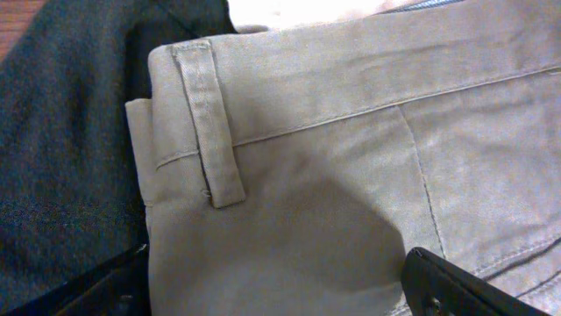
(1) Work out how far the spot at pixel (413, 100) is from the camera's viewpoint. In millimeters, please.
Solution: 116
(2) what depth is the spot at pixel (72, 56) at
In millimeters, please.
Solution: 103
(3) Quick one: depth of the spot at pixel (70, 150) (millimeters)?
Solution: 98
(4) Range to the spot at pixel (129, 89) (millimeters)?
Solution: 108
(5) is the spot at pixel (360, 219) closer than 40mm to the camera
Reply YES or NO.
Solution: NO
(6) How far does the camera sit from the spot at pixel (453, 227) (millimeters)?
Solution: 111
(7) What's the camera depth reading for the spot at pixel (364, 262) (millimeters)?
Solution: 98
